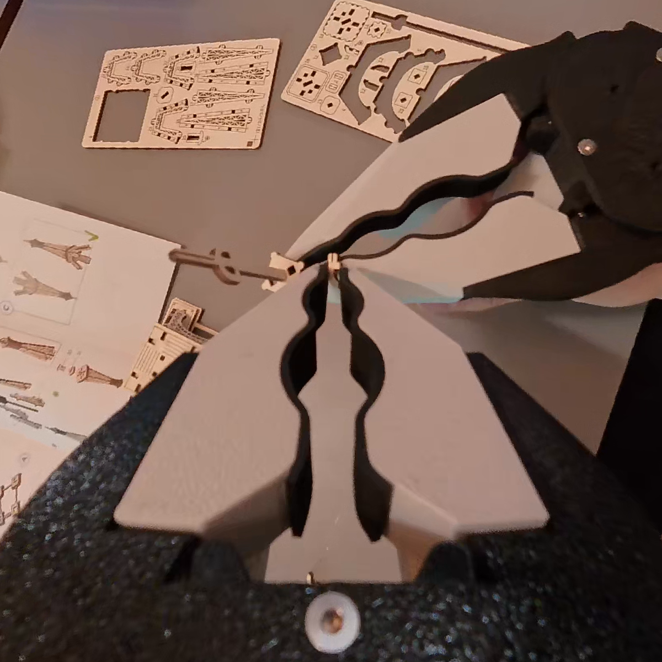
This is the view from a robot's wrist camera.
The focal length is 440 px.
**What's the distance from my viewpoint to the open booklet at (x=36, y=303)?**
Around 0.318 m.

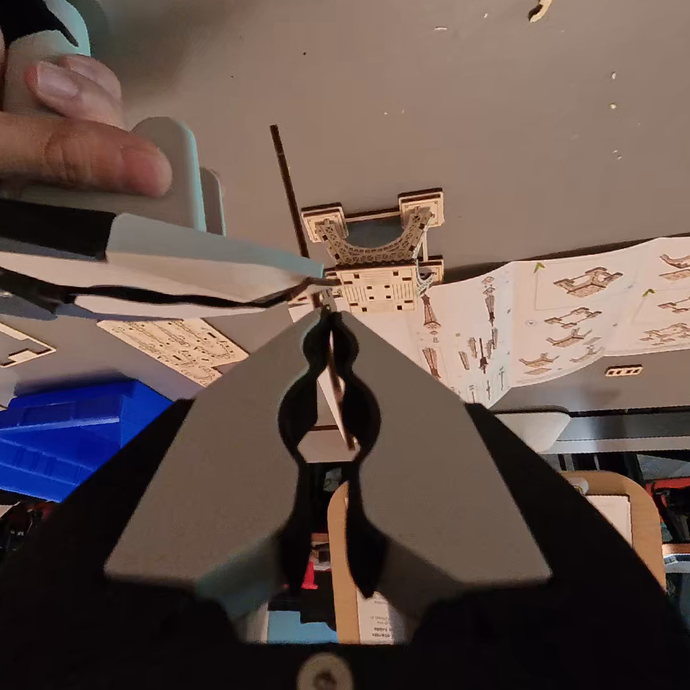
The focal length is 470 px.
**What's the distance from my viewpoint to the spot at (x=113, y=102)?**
Around 0.177 m.

